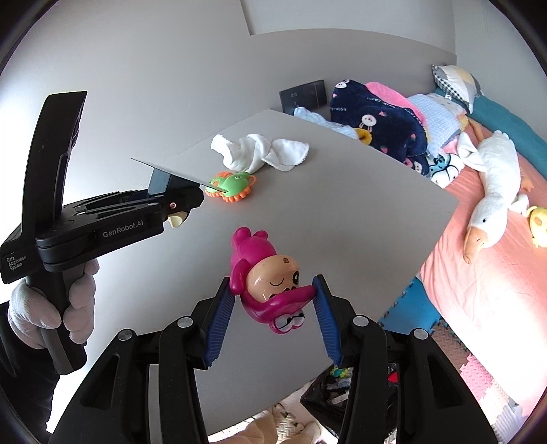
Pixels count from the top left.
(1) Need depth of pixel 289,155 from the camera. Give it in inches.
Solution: 11.9
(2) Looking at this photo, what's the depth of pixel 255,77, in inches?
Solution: 16.2
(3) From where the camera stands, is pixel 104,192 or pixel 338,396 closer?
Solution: pixel 104,192
